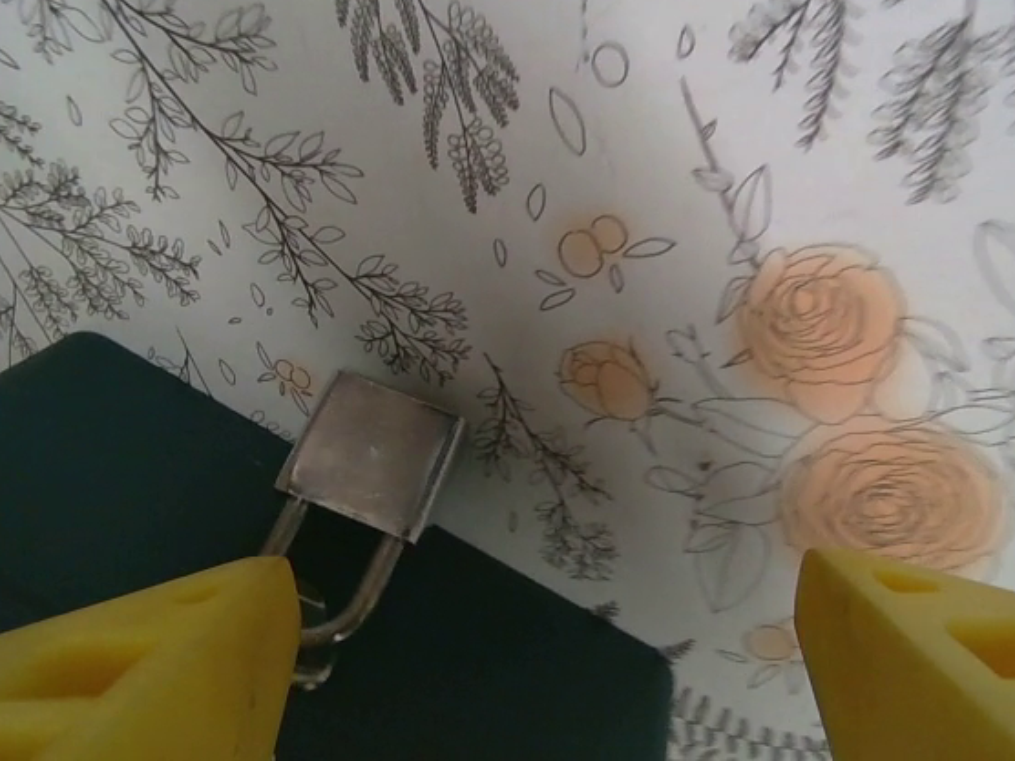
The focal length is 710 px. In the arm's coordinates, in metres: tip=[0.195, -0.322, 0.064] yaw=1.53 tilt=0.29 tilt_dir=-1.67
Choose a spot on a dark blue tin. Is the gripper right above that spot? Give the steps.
Dark blue tin: pixel (108, 506)
Where the gripper would land: (619, 396)
Gap right in the image: about -0.088 m
Gap up in the image: about -0.014 m
Image right, in the arm's axes = (cos(yaw), sin(yaw)) = (cos(1.53), sin(1.53)) = (0.041, 0.999)
Image up, in the arm's axes = (-sin(yaw), cos(yaw)) = (-0.999, 0.041)
Move = gap right * image right + gap up * image up = -0.088 * (0.041, 0.999) + (-0.014) * (-0.999, 0.041) = (0.010, -0.088) m
Target = tip + move = (0.195, -0.322) + (0.010, -0.088) = (0.205, -0.410) m
Distance to move = sqrt(0.010^2 + (-0.088)^2) = 0.089 m
Lined up (within 0.02 m)? 0.089 >= 0.02, so no
